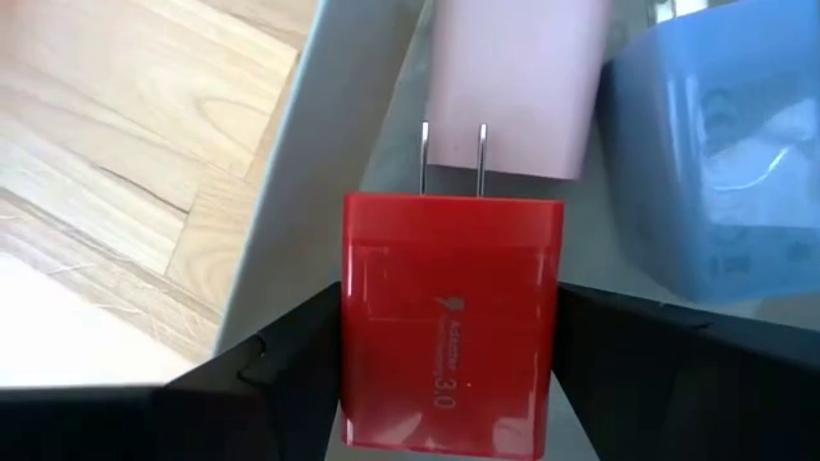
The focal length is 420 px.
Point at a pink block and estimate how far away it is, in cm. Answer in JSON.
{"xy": [516, 46], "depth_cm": 9.6}
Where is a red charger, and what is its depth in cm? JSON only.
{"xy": [451, 256], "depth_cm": 8.5}
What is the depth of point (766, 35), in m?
0.075
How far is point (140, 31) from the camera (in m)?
0.140
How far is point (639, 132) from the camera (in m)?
0.094
